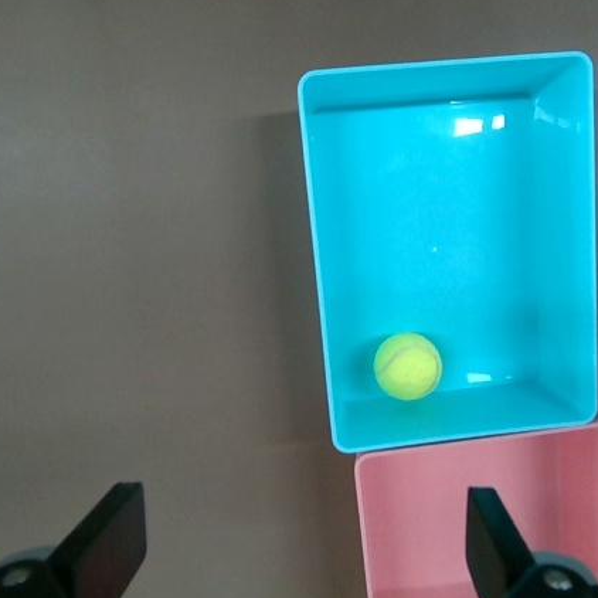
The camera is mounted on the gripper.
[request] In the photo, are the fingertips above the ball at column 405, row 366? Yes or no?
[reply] no
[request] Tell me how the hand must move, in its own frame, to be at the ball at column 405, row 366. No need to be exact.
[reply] 7 centimeters to the right, 4 centimeters down, 34 centimeters forward
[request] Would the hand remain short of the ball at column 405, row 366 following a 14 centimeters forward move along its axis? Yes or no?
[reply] yes
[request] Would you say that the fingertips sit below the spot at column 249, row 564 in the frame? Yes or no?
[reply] no
